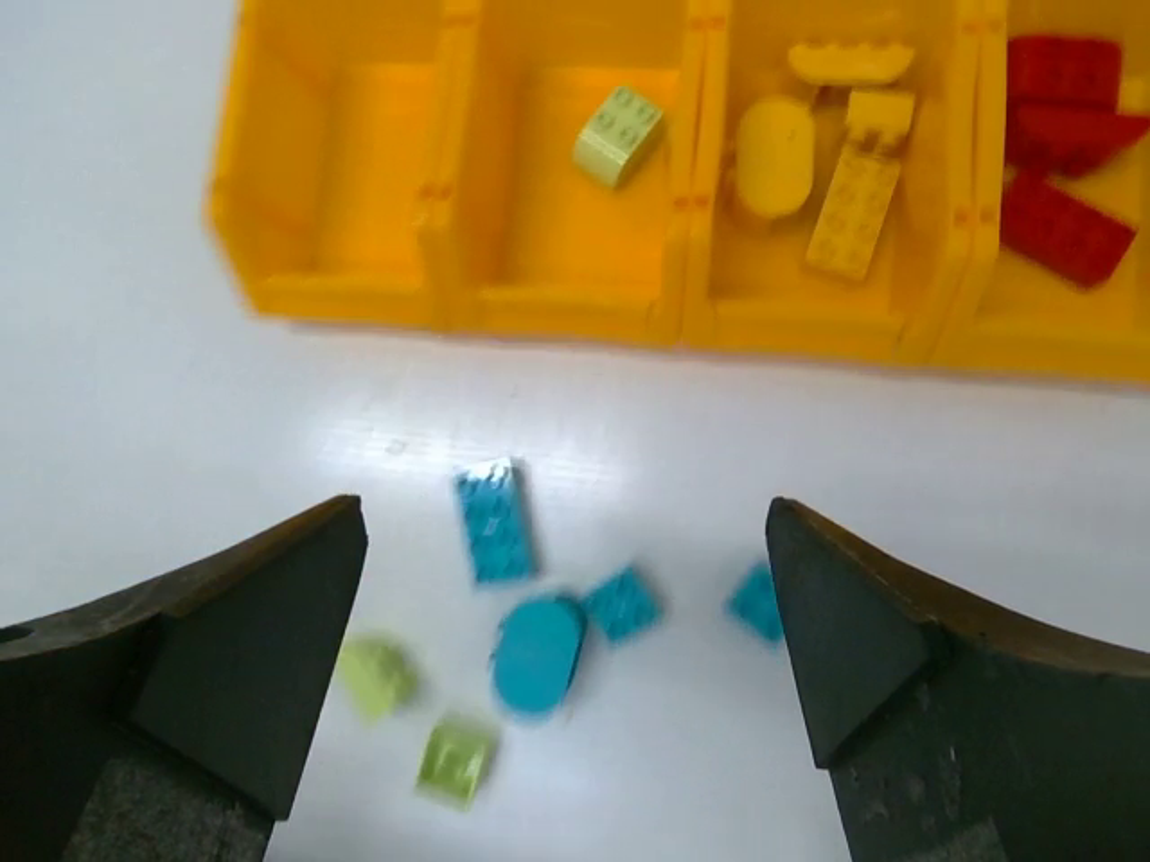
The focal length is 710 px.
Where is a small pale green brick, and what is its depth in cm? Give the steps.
Location: (620, 135)
Opposite edges: (589, 174), (647, 101)
Apparent size = sqrt((647 - 589)^2 + (174 - 101)^2) = 93 px
Real size: about 4.8 cm
Distance = focal length * real size / apparent size = 710 * 4.8 / 93 = 36.6 cm
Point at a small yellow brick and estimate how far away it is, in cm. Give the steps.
Location: (856, 205)
Opposite edges: (834, 271), (872, 155)
Apparent size = sqrt((872 - 834)^2 + (271 - 155)^2) = 122 px
Real size: about 6.4 cm
Distance = focal length * real size / apparent size = 710 * 6.4 / 122 = 37.2 cm
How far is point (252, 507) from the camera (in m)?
0.404
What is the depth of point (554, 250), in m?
0.393
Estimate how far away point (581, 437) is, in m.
0.386
